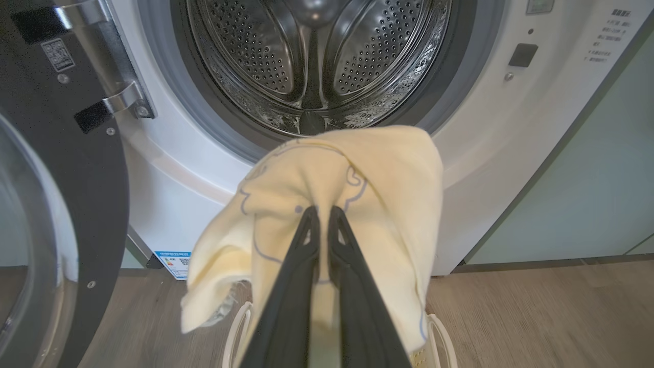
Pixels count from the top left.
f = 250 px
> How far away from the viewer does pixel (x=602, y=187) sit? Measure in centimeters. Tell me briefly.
The camera sees pixel (x=602, y=187) at a depth of 36.9 centimeters.
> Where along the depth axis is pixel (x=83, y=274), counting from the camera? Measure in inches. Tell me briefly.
Looking through the camera, pixel (x=83, y=274) is about 8.6 inches away.
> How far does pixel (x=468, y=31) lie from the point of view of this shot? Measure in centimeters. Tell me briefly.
Pixel (x=468, y=31) has a depth from the camera of 23.0 centimeters.
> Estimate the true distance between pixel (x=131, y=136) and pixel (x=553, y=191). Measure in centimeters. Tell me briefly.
A string stretched from pixel (x=131, y=136) to pixel (x=553, y=191) would measure 57.8 centimeters.
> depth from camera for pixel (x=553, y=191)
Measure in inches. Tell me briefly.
Pixel (x=553, y=191) lies at roughly 14.5 inches from the camera.
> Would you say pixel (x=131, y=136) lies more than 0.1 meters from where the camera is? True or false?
true
